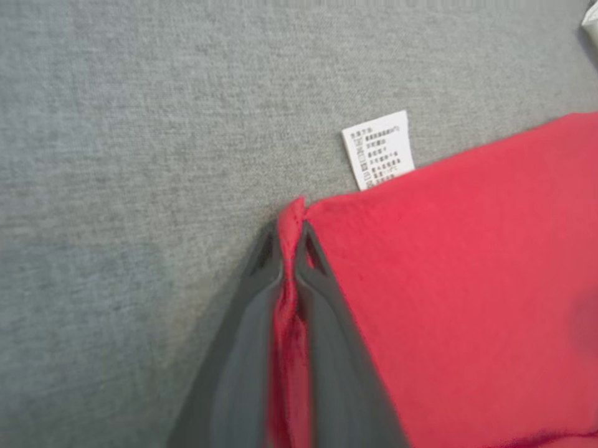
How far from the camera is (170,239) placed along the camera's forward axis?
0.263 feet

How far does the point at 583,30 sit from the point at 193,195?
10.91 inches

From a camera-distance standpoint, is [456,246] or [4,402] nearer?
[4,402]

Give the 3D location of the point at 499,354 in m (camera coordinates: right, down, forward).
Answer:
(0.080, 0.052, 0.125)

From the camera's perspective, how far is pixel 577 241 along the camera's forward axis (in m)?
0.157

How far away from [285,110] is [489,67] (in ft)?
0.370

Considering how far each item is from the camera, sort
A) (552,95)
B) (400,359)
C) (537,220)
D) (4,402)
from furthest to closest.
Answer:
(552,95)
(537,220)
(400,359)
(4,402)

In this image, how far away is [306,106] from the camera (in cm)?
10.2

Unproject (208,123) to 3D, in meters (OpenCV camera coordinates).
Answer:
(-0.027, -0.030, 0.087)

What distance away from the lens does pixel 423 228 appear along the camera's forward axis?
116mm

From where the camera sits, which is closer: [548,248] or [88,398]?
[88,398]

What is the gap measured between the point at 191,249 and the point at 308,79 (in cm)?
6.9

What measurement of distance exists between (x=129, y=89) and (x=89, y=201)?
0.033 meters

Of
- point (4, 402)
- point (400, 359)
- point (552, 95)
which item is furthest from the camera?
point (552, 95)

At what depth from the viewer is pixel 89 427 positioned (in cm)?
6.9

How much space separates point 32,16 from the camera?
7.2 centimetres

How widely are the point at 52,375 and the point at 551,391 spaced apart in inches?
7.31

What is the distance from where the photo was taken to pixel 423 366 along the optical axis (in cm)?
10.9

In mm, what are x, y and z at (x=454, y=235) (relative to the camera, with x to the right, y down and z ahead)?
(61, 4, 122)

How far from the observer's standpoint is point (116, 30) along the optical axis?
8.0 cm

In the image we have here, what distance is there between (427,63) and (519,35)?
0.080m

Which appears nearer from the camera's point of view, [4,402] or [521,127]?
[4,402]

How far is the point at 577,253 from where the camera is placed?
0.156 m
